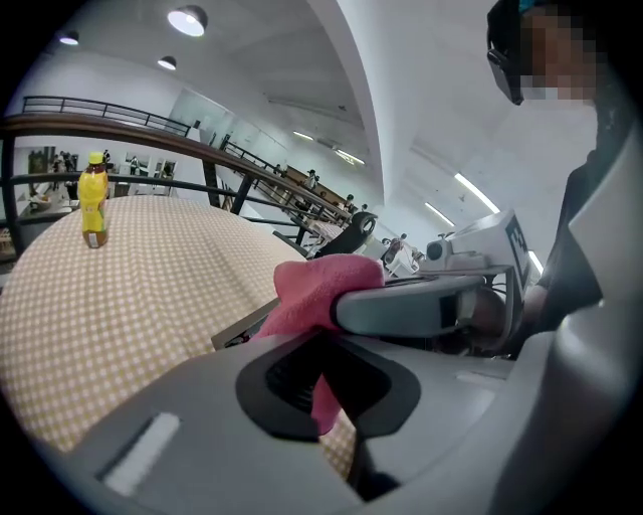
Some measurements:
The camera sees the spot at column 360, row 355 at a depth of 0.07 metres.
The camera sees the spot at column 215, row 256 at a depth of 0.38 metres.
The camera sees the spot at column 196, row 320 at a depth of 0.23 metres.
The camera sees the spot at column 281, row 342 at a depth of 0.08 metres.
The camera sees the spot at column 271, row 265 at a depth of 0.52 metres.
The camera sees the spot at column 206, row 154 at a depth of 0.54 metres.
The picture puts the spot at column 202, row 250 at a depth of 0.36 metres.
